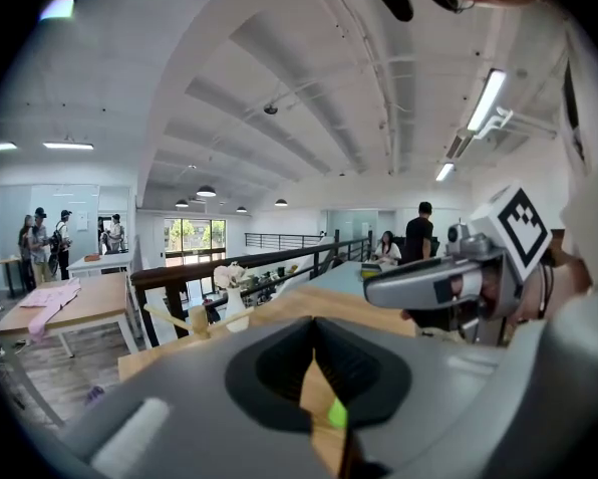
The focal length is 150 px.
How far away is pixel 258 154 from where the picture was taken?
4.534m

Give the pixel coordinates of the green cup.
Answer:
(338,414)

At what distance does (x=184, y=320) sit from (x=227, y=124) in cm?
407.2

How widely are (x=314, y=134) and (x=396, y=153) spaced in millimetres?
2225

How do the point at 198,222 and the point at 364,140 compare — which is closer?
the point at 364,140

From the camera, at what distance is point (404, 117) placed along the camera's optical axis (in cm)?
214.3

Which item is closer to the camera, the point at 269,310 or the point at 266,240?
the point at 269,310

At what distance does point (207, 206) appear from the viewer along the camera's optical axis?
601.2cm

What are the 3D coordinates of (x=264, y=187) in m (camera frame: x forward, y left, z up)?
(6.452, 1.541, 2.303)

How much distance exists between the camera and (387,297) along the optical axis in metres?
0.112

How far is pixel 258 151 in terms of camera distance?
434.9 cm

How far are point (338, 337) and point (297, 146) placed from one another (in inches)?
196.15

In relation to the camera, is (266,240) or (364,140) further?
(266,240)

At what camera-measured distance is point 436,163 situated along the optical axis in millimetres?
3329

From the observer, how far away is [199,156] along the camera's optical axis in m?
3.984

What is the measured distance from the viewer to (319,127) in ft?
10.408

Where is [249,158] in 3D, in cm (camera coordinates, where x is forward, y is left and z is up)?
(450.5, 163.8, 263.8)

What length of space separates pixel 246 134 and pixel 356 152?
321.8 cm
